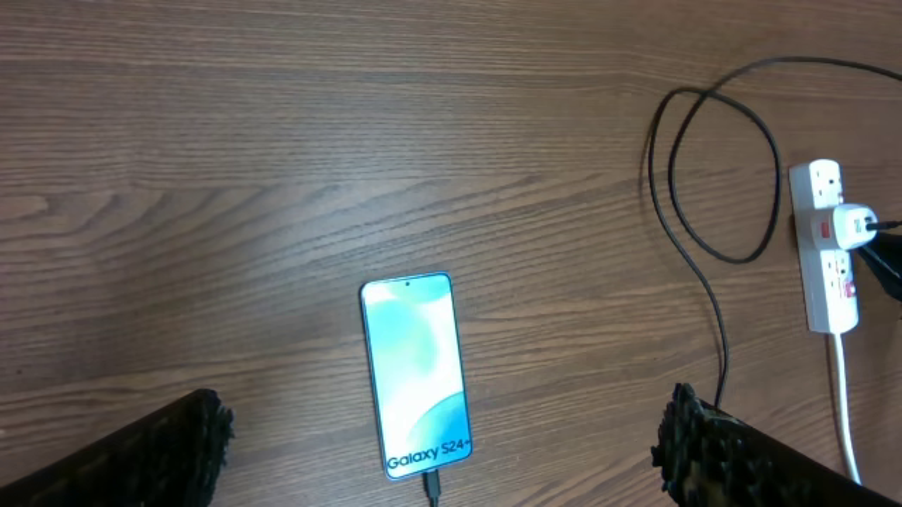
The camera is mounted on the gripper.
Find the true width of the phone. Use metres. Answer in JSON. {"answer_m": 0.074}
